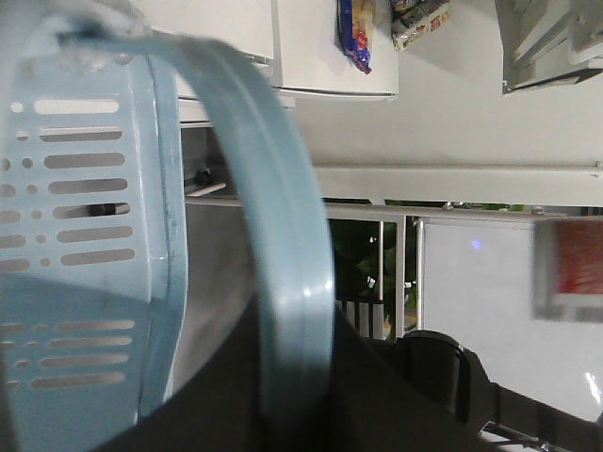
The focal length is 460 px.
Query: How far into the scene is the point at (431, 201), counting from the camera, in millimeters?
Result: 1431 millimeters
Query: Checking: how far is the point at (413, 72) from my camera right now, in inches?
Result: 57.8 inches
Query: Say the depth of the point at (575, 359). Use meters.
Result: 1.123 meters
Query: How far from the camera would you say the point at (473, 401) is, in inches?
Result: 17.6 inches
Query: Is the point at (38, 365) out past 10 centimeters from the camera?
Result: yep
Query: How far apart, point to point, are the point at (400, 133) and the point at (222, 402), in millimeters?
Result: 1500 millimeters
